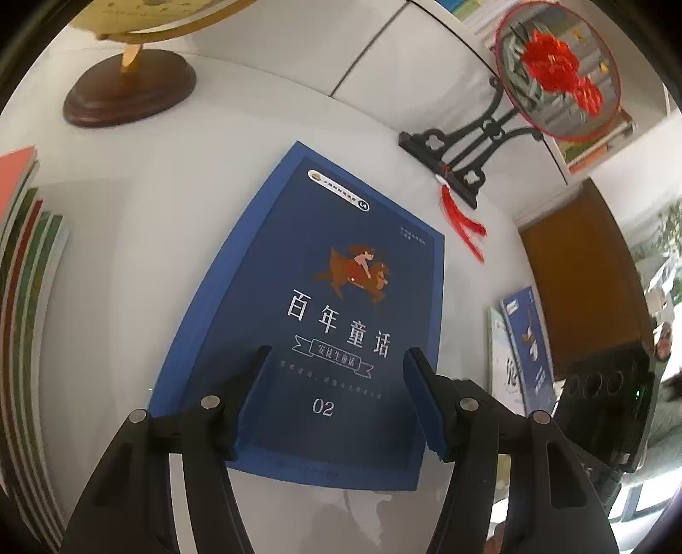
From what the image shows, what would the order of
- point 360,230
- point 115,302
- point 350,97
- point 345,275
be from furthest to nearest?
point 350,97 → point 360,230 → point 345,275 → point 115,302

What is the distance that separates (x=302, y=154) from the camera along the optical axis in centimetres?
19.1

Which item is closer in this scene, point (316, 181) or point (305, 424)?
point (305, 424)

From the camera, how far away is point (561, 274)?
406mm

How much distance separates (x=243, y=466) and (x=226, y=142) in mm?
207

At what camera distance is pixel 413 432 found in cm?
14.5

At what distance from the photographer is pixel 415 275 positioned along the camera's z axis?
202mm

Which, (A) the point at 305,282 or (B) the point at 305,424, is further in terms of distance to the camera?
(A) the point at 305,282

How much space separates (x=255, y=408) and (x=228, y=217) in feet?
0.370

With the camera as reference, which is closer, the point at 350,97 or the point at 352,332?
the point at 352,332

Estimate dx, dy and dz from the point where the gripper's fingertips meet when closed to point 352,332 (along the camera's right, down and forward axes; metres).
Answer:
(0.008, -0.006, 0.023)

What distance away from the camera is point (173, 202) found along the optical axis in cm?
12.8

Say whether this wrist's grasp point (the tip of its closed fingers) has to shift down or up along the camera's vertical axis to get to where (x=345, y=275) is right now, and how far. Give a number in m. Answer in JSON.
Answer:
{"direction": "up", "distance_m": 0.040}

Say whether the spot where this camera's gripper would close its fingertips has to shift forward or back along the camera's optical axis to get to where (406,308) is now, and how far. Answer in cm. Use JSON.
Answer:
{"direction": "forward", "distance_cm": 5.3}

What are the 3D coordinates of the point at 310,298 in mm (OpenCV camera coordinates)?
(-16, 9, 147)

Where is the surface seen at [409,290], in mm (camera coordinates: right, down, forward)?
(53, 5, 191)

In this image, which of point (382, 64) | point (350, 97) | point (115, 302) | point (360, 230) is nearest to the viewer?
point (115, 302)

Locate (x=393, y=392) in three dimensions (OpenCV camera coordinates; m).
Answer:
(0.034, 0.068, 0.151)

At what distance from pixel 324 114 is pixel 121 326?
273 millimetres

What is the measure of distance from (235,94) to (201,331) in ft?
0.731

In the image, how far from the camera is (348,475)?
0.115 metres

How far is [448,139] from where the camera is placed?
0.291m

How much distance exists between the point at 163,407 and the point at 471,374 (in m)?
0.237

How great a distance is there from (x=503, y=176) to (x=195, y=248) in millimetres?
500

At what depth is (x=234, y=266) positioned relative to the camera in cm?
13.2

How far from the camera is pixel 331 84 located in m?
0.261

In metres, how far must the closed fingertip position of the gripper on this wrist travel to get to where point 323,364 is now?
0.014
